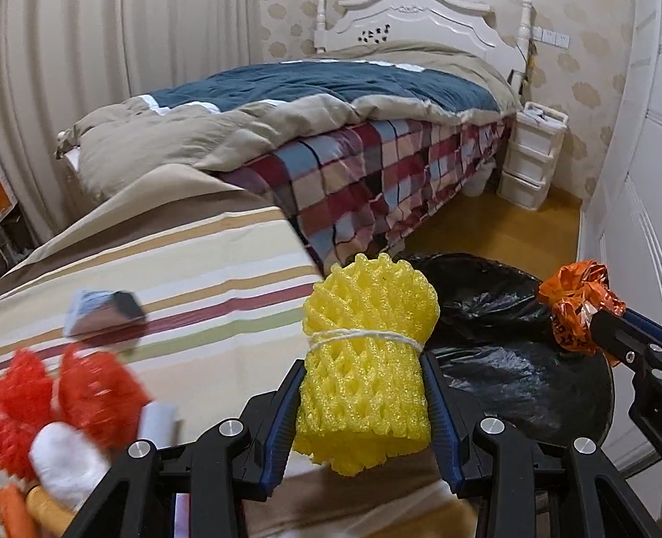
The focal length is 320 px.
Is the striped cloth at (x=192, y=271) or is the small grey scrap at (x=103, y=309) the farther one from the camera? -> the striped cloth
Is the spot at (x=275, y=28) or is the spot at (x=272, y=139) the farther one from the camera? -> the spot at (x=275, y=28)
Is the spot at (x=180, y=464) or is the bin at (x=505, y=343) the farther one from the camera? -> the bin at (x=505, y=343)
Is the spot at (x=408, y=311) or is the spot at (x=128, y=143) the farther one from the camera? -> the spot at (x=128, y=143)
Is the spot at (x=424, y=78) or is the spot at (x=311, y=404) the farther one from the camera? -> the spot at (x=424, y=78)
How long would a straight line from the spot at (x=408, y=311) to the small grey scrap at (x=103, y=309) be? -> 19.1 centimeters
